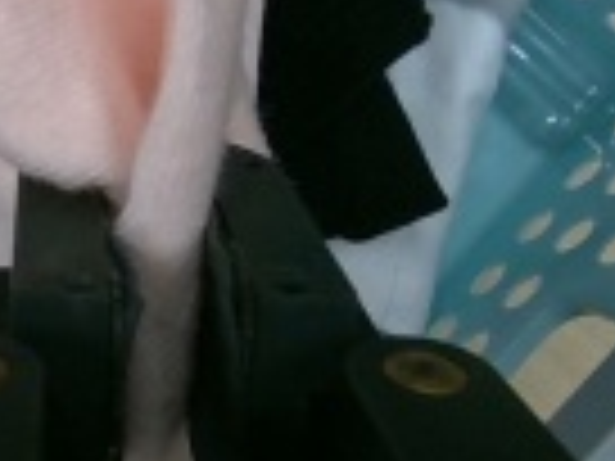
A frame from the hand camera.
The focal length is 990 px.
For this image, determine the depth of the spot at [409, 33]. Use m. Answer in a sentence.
The spot at [409, 33] is at a depth of 0.188 m.
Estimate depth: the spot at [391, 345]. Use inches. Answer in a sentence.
The distance between the lens and the spot at [391, 345] is 3.1 in.
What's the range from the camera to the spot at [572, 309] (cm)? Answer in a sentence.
The estimated depth of the spot at [572, 309] from the camera is 19.6 cm.
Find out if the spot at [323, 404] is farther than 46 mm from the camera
yes
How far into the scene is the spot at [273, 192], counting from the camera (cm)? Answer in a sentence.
Seen from the camera, the spot at [273, 192] lies at a depth of 9.8 cm.
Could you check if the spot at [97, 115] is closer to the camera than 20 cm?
yes
